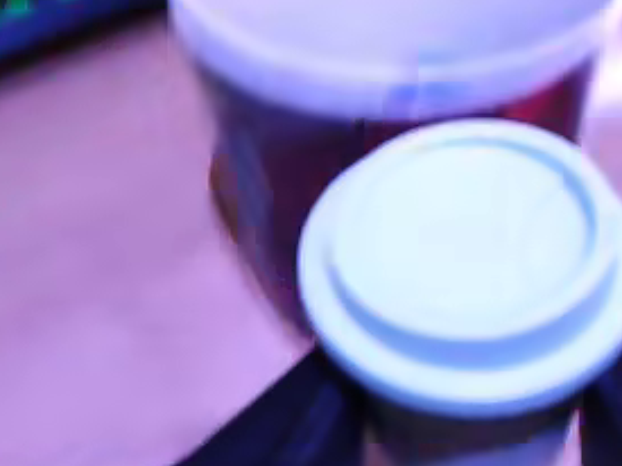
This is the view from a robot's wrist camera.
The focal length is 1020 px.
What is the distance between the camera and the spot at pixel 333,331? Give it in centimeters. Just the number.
10.3
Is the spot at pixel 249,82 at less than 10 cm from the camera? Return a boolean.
False
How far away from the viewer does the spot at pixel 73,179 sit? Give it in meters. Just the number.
0.260
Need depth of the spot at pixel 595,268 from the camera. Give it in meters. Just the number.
0.098
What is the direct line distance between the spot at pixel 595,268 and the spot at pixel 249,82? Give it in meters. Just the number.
0.076
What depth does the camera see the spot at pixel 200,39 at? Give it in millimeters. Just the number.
165
